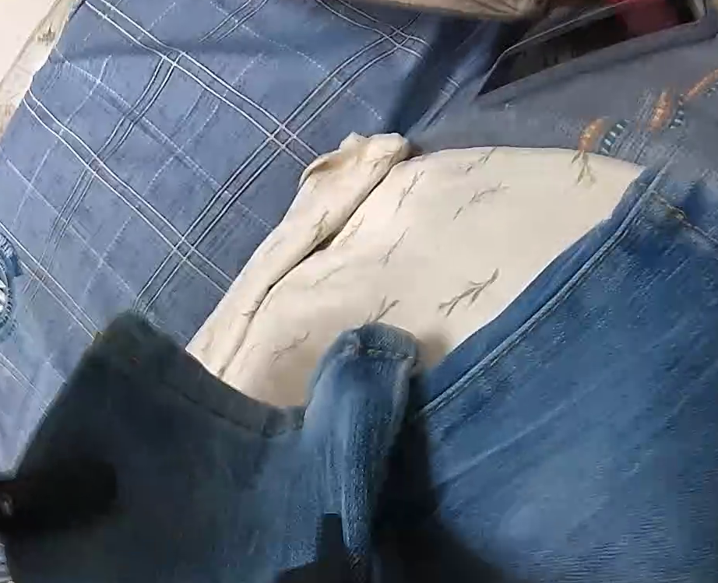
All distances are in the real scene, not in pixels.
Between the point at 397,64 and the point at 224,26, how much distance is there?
0.182m

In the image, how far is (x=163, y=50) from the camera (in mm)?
440

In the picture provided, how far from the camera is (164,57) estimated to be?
44.0 cm

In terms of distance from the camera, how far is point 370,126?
1.410 feet

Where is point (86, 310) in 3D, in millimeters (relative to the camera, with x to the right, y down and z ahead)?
(-310, 8, 488)

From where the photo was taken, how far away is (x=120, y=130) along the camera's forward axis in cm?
45.5

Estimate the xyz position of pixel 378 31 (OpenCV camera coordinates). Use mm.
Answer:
(20, -256, 417)

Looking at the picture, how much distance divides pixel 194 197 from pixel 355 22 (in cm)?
23.6

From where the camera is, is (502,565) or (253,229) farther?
(253,229)

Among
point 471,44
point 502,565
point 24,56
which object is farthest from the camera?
point 24,56

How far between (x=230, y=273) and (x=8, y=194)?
1.095 ft

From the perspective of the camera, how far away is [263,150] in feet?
1.465

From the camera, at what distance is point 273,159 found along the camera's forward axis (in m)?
0.446

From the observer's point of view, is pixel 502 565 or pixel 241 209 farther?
pixel 241 209

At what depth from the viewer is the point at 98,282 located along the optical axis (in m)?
0.484

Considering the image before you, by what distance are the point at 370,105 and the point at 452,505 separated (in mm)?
387

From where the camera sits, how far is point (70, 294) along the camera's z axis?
48.8 cm

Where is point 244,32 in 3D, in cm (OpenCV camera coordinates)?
(-11.1, -27.2, 43.1)

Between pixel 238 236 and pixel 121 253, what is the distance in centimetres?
14.0

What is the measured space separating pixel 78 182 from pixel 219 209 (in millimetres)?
182

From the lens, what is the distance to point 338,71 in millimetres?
427

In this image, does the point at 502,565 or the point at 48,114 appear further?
the point at 48,114

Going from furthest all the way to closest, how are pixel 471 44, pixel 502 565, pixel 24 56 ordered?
pixel 24 56, pixel 471 44, pixel 502 565
